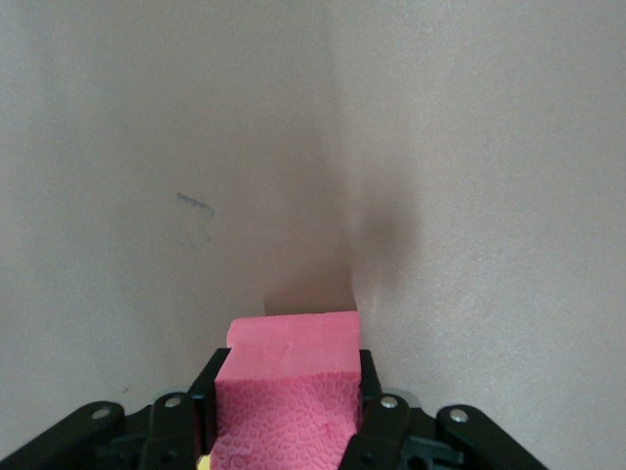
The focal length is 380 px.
[request] between pixel (78, 109) and pixel (287, 399) which is further from camera
[reply] Pixel (78, 109).
[request] Which is nearer to us in this shot, pixel (556, 207) or pixel (430, 367)?
[reply] Pixel (556, 207).
[request] Tell me how far into the scene pixel (362, 245) sits, measured from the camera. Answer in mm.
[reply] 175 millimetres.
[request] From this vantage point, how far off is pixel (526, 391)? Answer in mm.
[reply] 180 millimetres.
[request] Tell me the distance from the viewpoint to pixel (338, 193). Answer in mm.
[reply] 171 millimetres.
